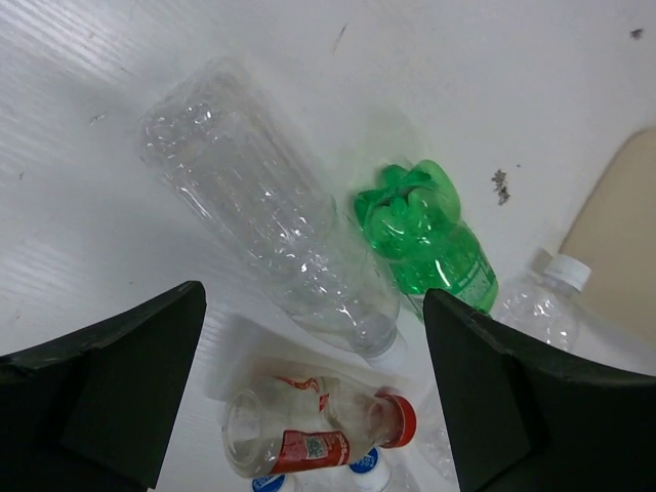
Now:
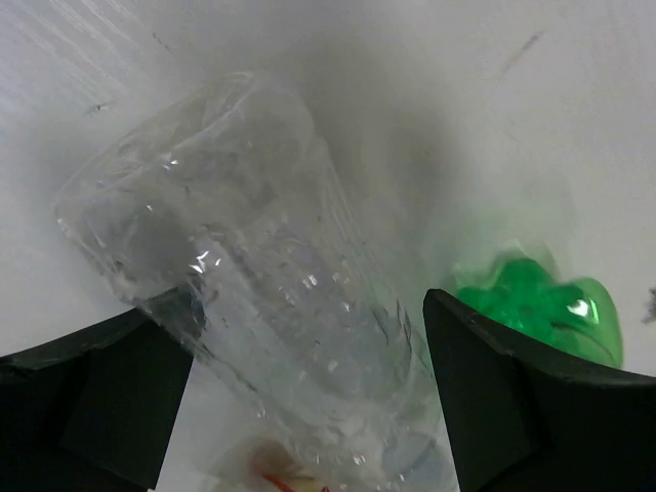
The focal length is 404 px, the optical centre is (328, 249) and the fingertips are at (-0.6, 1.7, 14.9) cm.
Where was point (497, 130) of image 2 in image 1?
[341, 87]
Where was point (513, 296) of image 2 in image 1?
[387, 185]
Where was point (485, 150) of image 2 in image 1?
[339, 101]
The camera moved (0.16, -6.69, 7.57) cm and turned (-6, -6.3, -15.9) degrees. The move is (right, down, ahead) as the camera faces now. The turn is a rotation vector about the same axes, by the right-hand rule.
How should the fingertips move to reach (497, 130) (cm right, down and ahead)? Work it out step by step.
Match in image 1: (341, 87)
Lens distortion: small
Corrected for the turn = (341, 87) rotated by (6, 6.3, 15.9) degrees = (440, 50)
Parallax in y = 50 - 130 = -80 px
Pixels from centre = 50 - 249 = -199 px
Depth = (focal length * move down - pixels from centre * move ahead) / parallax = (404 * (-6.69) - (-199) * 7.57) / (-80) = (-2702.76 - (-1506.43)) / (-80) = -1196.33 / (-80) = 15.0 cm
Right of the camera = (x - centre x) * depth / focal length = (497 - 328) * 15.0 / 404 = 6.3 cm
Down from the camera = (y - centre y) * depth / focal length = (130 - 249) * 15.0 / 404 = -4.4 cm
Offset = (right, down, depth) - fingertips = (6.3, -4.4, 15.0) - (-0.6, 1.7, 14.9) = (6.9, -6.1, 0.1) cm
Would closing now pinch that exact spot? no
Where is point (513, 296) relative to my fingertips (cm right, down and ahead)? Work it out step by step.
Match in image 1: (387, 185)
Lens distortion: small
Corrected for the turn = (387, 185) rotated by (6, 6.3, 15.9) degrees = (457, 165)
Parallax in y = 165 - 296 = -131 px
Pixels from centre = 165 - 249 = -84 px
Depth = (focal length * move down - pixels from centre * move ahead) / parallax = (404 * (-6.69) - (-84) * 7.57) / (-131) = (-2702.76 - (-635.88)) / (-131) = -2066.88 / (-131) = 15.8 cm
Right of the camera = (x - centre x) * depth / focal length = (513 - 328) * 15.8 / 404 = 7.2 cm
Down from the camera = (y - centre y) * depth / focal length = (296 - 249) * 15.8 / 404 = 1.8 cm
Offset = (right, down, depth) - fingertips = (7.2, 1.8, 15.8) - (-0.6, 1.7, 14.9) = (7.8, 0.1, 0.9) cm
Would closing now pinch that exact spot? no
